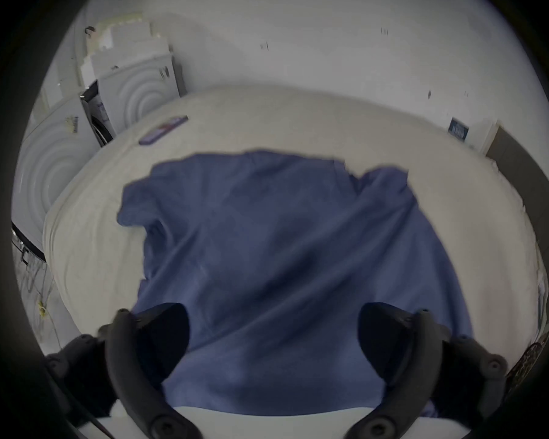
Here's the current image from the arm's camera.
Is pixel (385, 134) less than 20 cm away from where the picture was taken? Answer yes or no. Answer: No.
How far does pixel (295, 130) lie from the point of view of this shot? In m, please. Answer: Its depth is about 0.347 m.
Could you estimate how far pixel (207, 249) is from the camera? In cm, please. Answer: Approximately 16.6 cm.
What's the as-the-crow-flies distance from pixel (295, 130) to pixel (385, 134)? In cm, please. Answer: About 25.6 cm apart.
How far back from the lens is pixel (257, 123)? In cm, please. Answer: Somewhere near 37.2 cm.
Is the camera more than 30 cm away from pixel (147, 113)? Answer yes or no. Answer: Yes.
